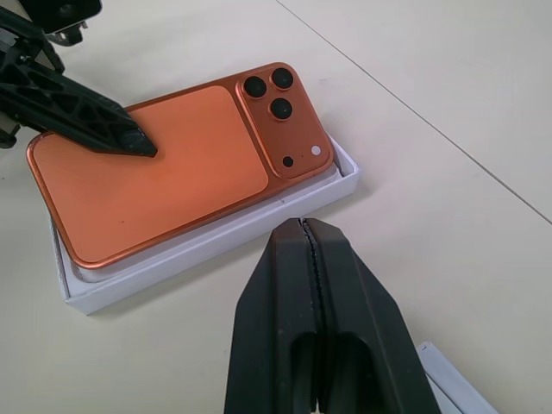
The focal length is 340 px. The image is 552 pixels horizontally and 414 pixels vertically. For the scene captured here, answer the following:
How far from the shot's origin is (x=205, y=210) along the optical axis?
180 mm

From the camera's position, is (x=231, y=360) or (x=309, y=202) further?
(x=309, y=202)

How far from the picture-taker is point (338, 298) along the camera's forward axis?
6.2 centimetres

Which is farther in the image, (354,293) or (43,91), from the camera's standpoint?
(43,91)

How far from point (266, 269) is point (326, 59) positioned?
286mm

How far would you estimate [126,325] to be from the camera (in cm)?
17.5

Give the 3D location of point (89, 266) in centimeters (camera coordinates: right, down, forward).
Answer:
(-8.7, 2.8, 16.1)

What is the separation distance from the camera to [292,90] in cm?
21.0

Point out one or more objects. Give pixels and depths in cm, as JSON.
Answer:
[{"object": "white box", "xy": [216, 247], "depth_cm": 18.9}]

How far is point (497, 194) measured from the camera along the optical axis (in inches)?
8.59

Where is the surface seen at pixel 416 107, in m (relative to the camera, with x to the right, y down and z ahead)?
(0.115, -0.079, 0.269)

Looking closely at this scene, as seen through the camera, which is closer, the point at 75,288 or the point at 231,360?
the point at 231,360

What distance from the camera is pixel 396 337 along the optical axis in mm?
59

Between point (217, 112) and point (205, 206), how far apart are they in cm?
5.5

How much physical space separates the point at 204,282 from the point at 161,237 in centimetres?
3.6

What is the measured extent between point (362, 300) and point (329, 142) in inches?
6.25

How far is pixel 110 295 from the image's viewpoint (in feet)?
0.571

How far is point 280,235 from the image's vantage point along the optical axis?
0.258ft
